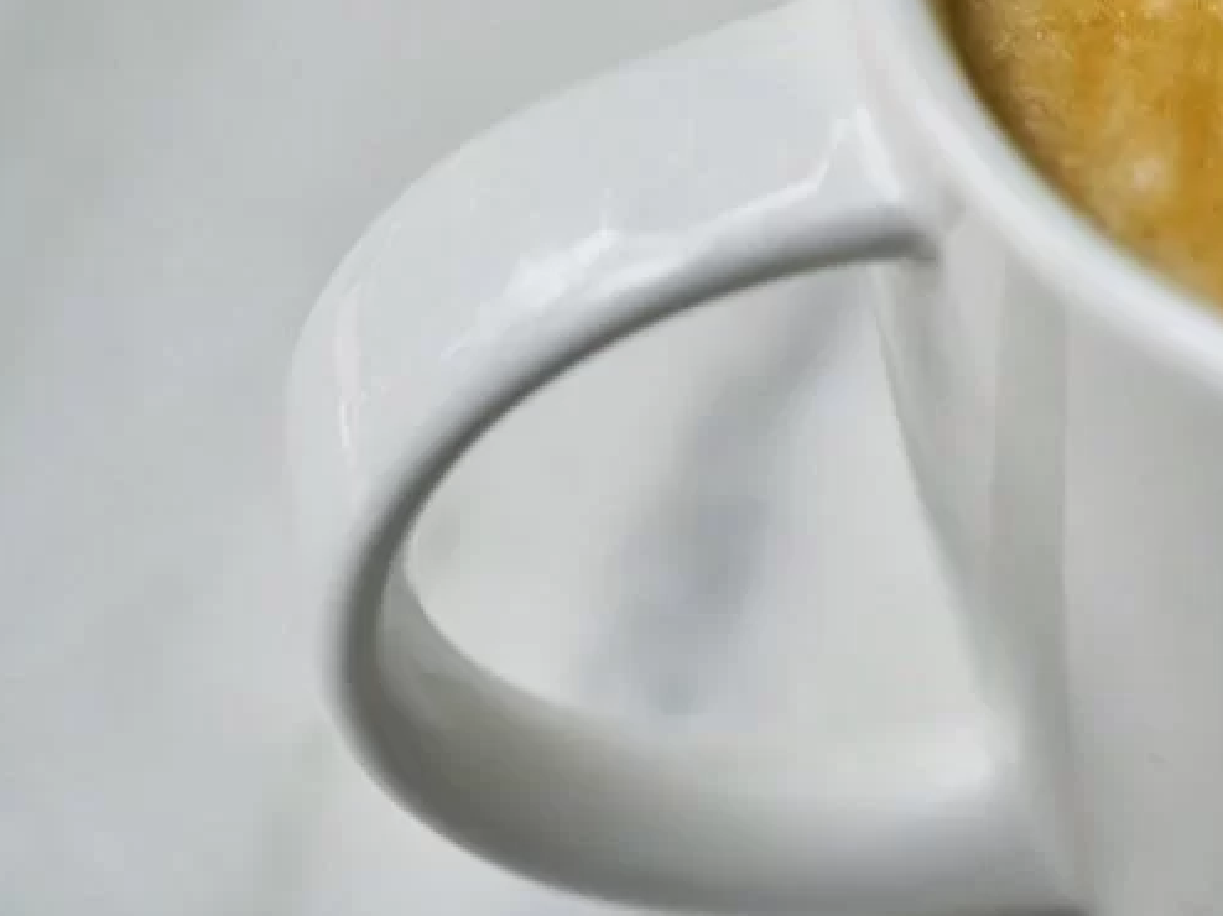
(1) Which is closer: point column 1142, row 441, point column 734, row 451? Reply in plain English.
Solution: Going with point column 1142, row 441.
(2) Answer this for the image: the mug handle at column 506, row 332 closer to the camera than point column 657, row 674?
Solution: yep
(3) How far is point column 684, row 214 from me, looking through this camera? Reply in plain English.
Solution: Point column 684, row 214 sits about 22.0 cm away.
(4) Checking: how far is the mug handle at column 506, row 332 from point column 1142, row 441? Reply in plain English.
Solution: ~3.6 cm
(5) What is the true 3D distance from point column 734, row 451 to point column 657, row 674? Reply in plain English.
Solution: 2.0 cm or so.
